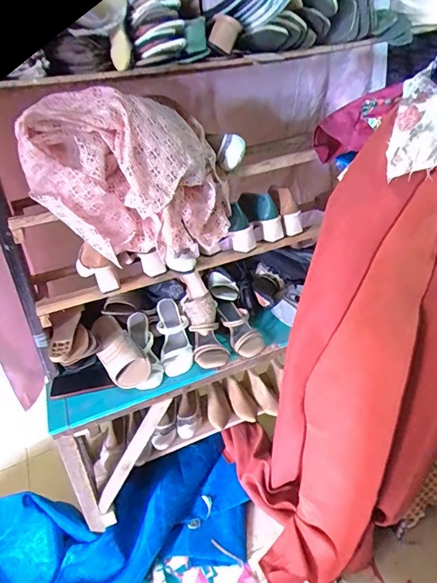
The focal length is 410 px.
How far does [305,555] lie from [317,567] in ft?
0.151

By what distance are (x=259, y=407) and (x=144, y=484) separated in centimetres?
46.2

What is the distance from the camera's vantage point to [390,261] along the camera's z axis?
846 millimetres

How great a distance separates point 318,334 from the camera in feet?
3.324

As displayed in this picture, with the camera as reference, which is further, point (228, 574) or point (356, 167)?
point (228, 574)

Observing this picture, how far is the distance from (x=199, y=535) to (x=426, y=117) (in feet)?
4.155

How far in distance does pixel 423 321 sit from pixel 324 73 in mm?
1011

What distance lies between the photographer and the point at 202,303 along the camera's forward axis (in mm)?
1102

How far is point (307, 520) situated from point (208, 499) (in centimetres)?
32.0

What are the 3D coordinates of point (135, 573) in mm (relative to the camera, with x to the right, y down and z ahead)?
(-233, 795, 1146)

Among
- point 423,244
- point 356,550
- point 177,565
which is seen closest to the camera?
point 423,244

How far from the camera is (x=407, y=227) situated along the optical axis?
2.692ft

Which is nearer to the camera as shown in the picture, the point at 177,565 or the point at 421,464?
the point at 421,464

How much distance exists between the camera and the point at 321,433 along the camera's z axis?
1.128m

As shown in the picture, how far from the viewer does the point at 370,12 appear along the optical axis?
2.887ft

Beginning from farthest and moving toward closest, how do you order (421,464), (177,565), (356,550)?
1. (177,565)
2. (356,550)
3. (421,464)

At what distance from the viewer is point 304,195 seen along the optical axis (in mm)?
1593

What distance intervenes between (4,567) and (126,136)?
1.179 meters

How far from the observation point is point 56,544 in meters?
1.140

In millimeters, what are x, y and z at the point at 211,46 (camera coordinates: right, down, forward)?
(-13, -475, 788)

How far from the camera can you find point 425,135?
76.3 cm

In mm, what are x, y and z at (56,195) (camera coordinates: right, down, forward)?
(-320, -189, 802)

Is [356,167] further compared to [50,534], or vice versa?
[50,534]
